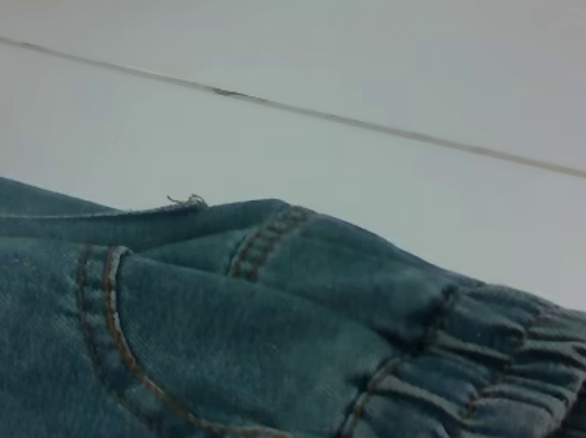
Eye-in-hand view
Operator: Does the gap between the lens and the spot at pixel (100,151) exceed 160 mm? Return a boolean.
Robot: True
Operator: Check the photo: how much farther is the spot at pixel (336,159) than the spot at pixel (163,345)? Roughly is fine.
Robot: Around 96 mm.
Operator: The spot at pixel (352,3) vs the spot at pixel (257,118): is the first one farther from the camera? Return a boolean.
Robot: True
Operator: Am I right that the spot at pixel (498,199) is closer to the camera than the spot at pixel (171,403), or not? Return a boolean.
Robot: False
